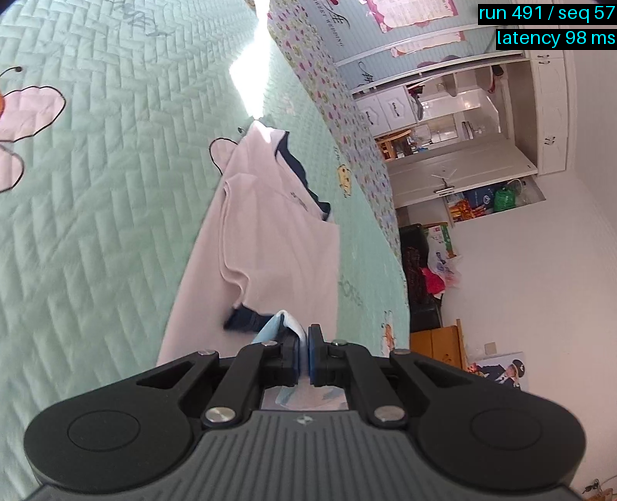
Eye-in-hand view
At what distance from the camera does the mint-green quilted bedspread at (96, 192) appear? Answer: Depth: 136 mm.
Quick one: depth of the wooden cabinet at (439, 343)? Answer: 1288 mm or so.
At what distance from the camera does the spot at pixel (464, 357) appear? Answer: 1165 mm or so.
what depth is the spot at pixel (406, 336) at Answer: The camera is 848 mm from the spot at pixel (406, 336).
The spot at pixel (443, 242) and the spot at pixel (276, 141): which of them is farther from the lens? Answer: the spot at pixel (443, 242)
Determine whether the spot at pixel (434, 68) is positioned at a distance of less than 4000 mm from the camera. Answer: yes
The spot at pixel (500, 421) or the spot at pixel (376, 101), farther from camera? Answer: It would be the spot at pixel (376, 101).
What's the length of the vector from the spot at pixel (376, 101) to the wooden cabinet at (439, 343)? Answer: My estimate is 1646 mm.
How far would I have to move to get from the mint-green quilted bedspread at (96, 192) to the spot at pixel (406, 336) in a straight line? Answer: Best guess: 889 mm.
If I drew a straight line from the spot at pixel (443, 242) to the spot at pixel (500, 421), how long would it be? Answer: It's about 2042 mm.
